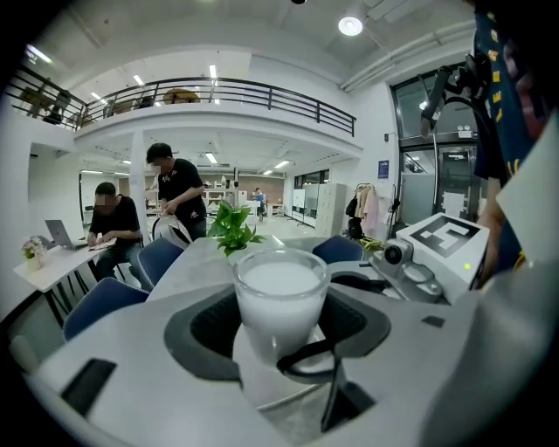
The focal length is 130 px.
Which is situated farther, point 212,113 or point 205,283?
point 212,113

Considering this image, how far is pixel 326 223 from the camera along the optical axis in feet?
14.061

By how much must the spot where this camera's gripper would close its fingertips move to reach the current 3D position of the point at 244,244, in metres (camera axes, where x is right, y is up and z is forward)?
(-0.174, -0.065, 0.503)

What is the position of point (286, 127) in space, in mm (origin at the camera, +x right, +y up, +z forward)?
(153, 1983, 2489)

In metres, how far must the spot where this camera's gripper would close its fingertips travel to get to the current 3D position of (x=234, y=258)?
0.538

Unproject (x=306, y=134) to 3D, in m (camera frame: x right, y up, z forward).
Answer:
(0.597, 1.959, 2.652)

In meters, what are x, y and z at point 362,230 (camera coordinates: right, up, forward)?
(2.188, -0.283, 3.137)

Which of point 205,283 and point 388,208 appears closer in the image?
point 205,283

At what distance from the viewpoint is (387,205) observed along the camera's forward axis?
8.560 ft

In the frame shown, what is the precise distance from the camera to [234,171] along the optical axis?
242.0 centimetres

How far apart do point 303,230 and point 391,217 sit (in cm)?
319.0

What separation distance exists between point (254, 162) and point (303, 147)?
2279 mm

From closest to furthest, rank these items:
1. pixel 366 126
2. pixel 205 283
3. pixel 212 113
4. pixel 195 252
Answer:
pixel 205 283, pixel 195 252, pixel 212 113, pixel 366 126

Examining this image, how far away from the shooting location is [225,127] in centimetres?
212.0

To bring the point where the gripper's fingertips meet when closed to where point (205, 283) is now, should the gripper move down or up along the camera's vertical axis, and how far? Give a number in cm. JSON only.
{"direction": "down", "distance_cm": 20.4}

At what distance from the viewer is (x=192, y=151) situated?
3676 millimetres

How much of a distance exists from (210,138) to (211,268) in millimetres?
3809

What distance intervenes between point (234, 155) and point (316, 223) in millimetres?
3946

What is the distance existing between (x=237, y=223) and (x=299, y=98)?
12.480 feet

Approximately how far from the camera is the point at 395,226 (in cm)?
243.1

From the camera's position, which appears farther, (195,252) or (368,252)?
(368,252)

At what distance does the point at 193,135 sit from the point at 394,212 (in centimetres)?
520.1

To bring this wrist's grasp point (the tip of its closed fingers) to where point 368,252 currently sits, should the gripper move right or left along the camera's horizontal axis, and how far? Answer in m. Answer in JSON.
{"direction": "right", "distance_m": 1.948}

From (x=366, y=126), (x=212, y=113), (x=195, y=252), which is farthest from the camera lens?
(x=366, y=126)

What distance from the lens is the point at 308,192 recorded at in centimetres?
575.4

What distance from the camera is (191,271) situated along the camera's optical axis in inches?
20.51

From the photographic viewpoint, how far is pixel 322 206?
4446 mm
